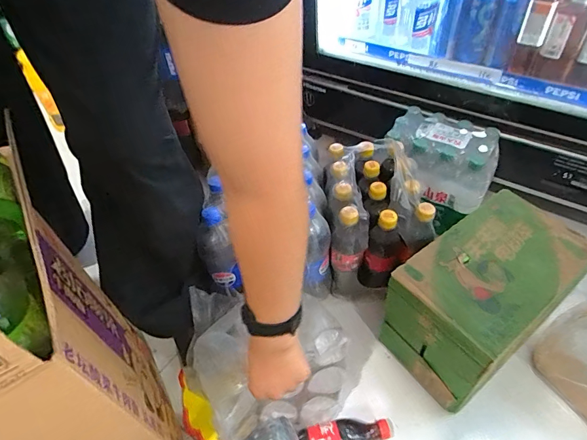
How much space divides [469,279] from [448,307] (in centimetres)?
6.3

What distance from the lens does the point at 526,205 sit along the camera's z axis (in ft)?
2.11

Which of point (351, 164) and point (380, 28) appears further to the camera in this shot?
point (380, 28)

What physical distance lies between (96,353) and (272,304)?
0.677ft

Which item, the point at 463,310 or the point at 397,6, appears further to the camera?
the point at 397,6

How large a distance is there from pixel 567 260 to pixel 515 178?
0.34 meters

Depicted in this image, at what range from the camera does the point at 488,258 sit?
0.59 m

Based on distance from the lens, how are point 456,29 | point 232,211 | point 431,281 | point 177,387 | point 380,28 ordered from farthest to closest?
point 380,28 → point 456,29 → point 177,387 → point 431,281 → point 232,211

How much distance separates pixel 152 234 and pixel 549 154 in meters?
0.83

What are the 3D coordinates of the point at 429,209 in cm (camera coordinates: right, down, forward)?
(23.2, -1.8, 63.4)

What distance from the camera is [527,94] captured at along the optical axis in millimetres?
798

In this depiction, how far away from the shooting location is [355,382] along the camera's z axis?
0.68 m

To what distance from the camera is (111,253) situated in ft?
1.94

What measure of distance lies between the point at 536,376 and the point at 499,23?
70.5 centimetres

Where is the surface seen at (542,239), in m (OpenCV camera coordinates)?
(0.412, 0.032, 0.600)

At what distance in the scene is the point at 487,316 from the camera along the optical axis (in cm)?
51.5

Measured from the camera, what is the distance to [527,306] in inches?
20.40

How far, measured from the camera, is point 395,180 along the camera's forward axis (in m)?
0.64

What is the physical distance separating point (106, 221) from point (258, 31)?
426 mm

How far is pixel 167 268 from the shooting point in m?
0.63

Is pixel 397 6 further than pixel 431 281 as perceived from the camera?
Yes

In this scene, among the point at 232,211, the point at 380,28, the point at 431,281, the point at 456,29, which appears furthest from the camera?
the point at 380,28

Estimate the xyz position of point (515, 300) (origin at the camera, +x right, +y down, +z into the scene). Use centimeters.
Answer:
(32.2, 11.7, 52.8)
